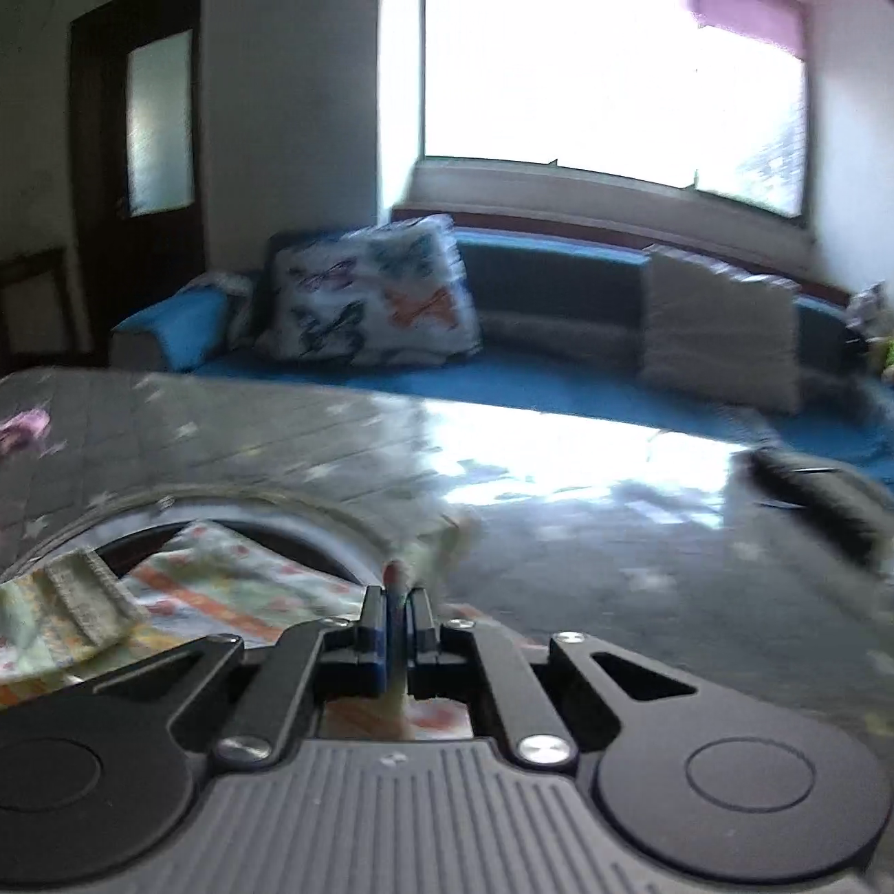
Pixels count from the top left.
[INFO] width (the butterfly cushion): 2.1 feet
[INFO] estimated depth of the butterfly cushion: 5.1 feet
